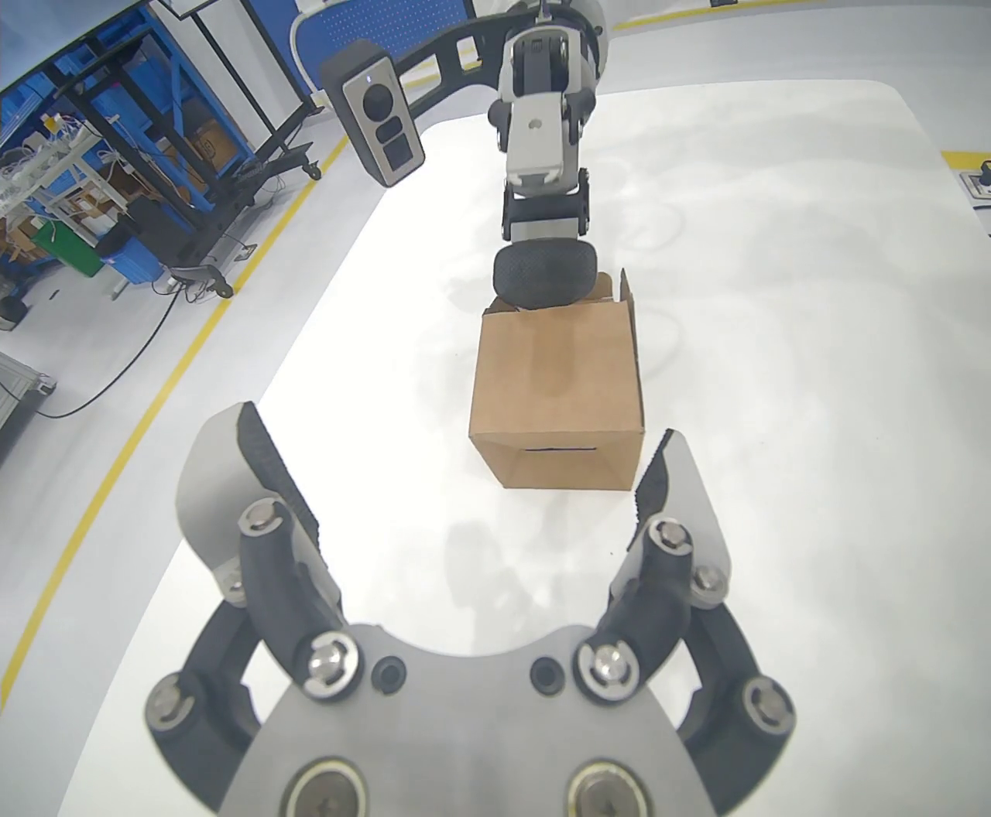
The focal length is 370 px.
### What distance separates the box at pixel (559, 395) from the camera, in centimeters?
About 18 cm

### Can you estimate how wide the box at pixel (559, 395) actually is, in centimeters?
About 8 cm

